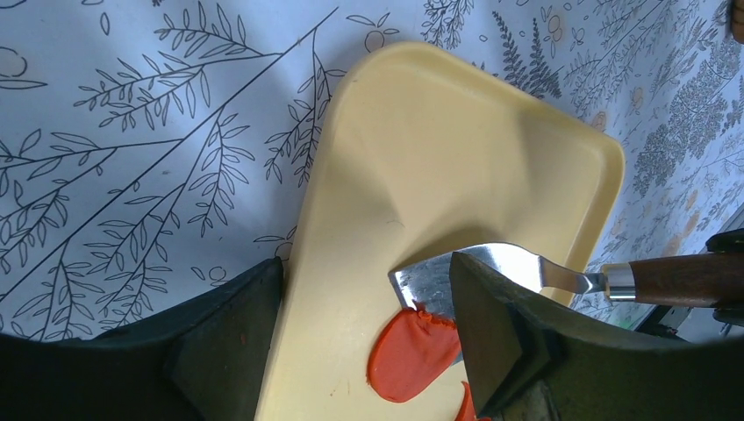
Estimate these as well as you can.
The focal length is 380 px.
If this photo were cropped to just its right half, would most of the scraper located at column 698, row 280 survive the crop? yes
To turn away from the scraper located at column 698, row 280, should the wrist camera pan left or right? left
